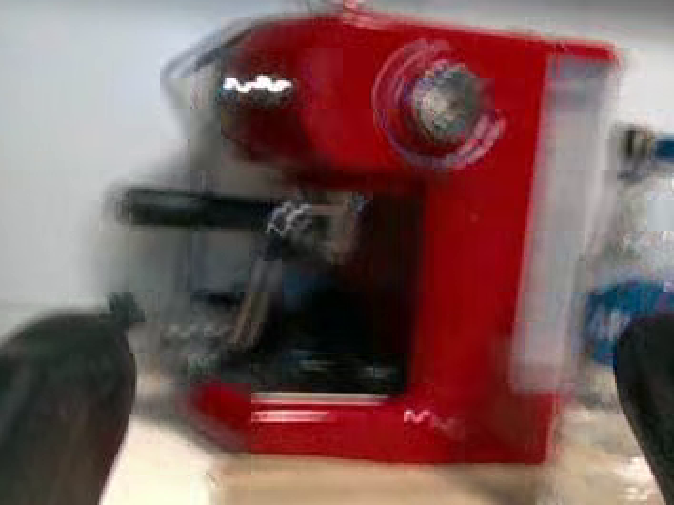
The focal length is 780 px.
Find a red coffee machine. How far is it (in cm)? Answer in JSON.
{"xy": [395, 326], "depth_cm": 51.9}
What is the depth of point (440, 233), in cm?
47.7
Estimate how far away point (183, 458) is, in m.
0.474
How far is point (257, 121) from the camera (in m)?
0.474
